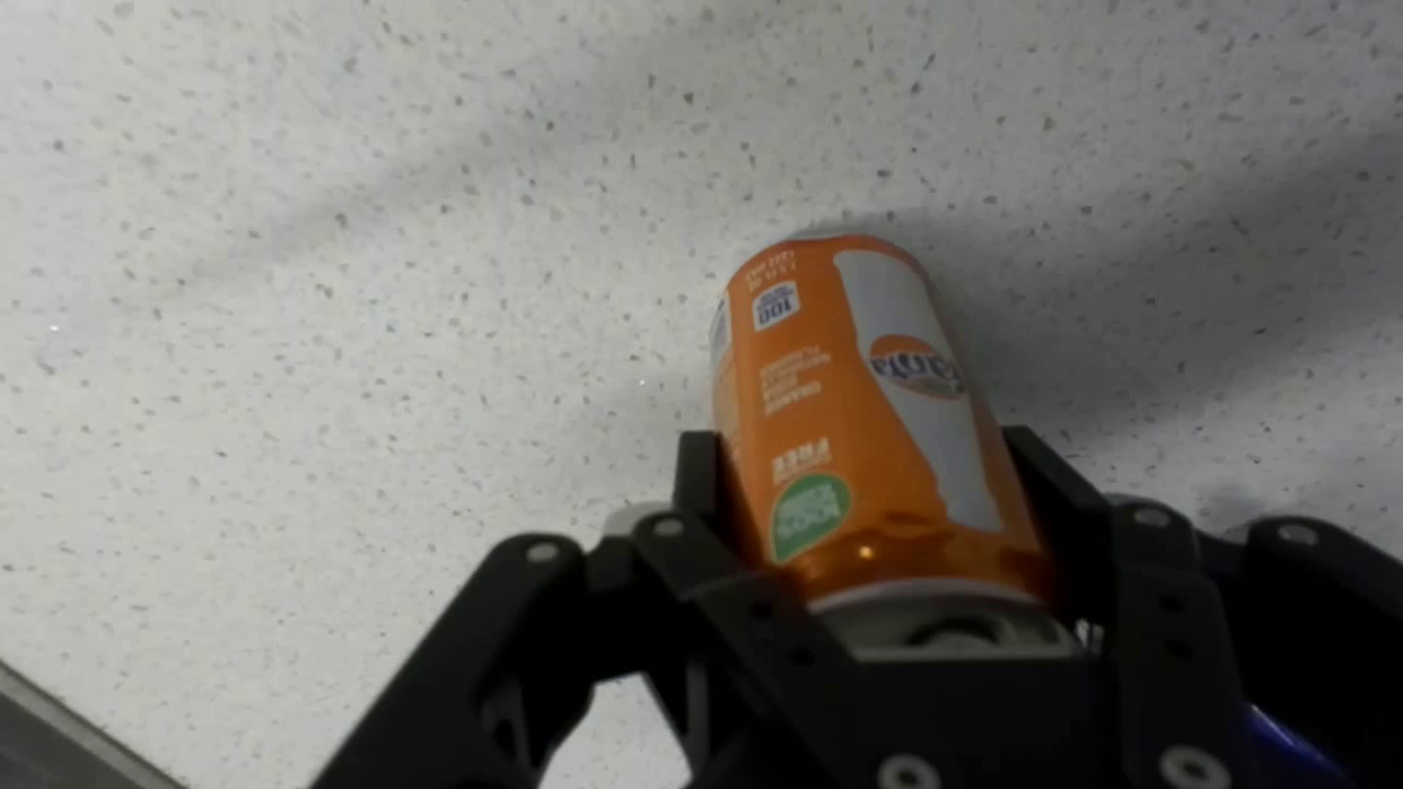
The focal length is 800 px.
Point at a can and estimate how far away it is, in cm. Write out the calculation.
Position in the image: (844, 395)
Edge pixels: (734, 523), (993, 418)
Size in the image = sqrt((993 - 734)^2 + (523 - 418)^2) = 279 px
Real size ≈ 5.1 cm
Distance from the camera = focal length * real size / size in the image = 800 * 5.1 / 279 = 14.6 cm
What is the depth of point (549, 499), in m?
0.241
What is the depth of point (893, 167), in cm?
19.1
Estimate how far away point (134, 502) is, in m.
0.236
